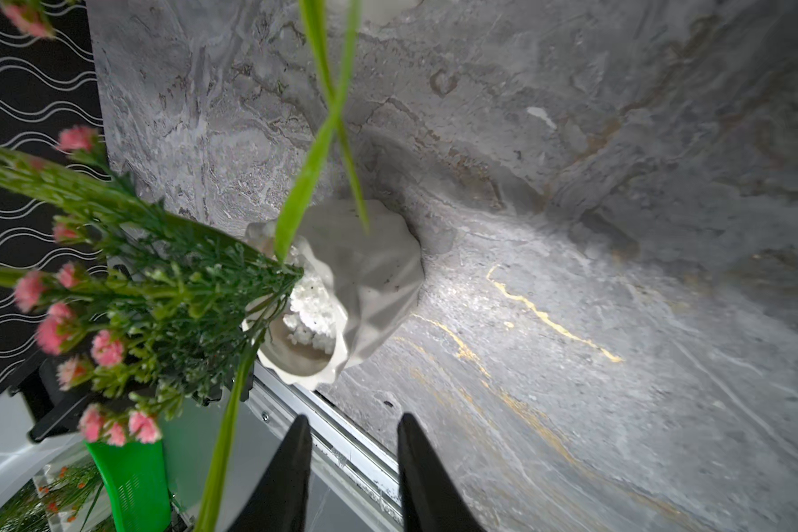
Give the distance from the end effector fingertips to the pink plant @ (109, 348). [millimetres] 84 millimetres
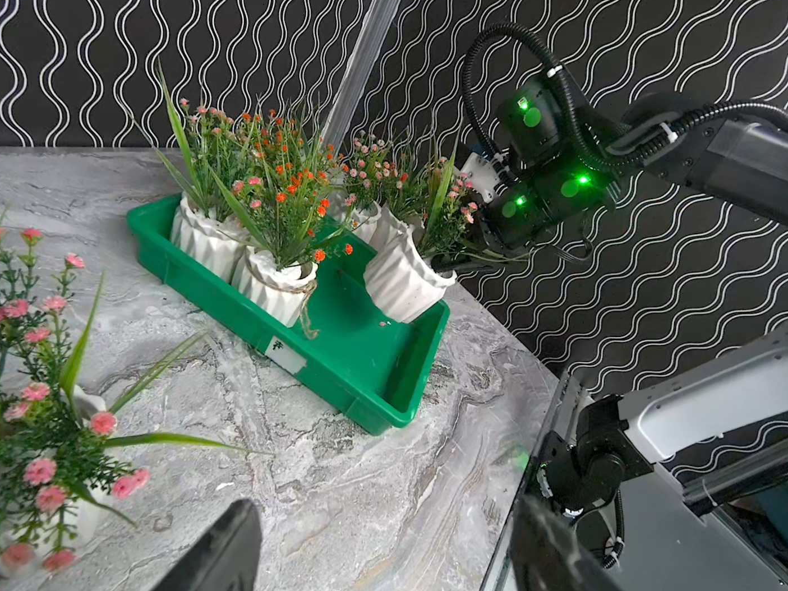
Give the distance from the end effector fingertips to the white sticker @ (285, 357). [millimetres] 349 millimetres
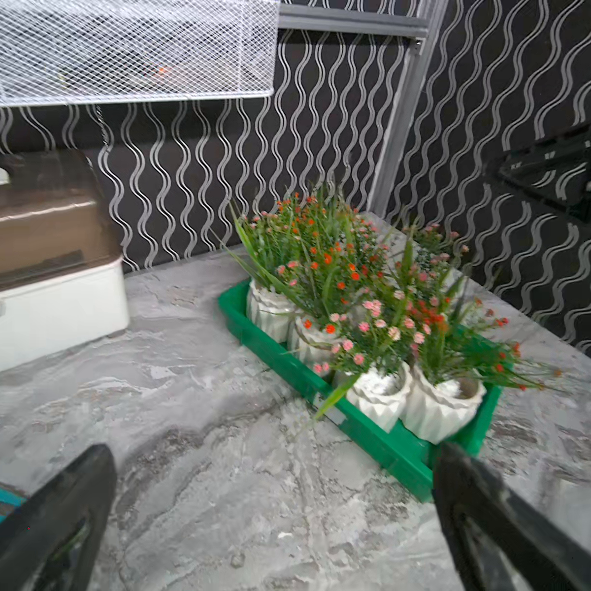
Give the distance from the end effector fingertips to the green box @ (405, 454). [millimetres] 319 millimetres
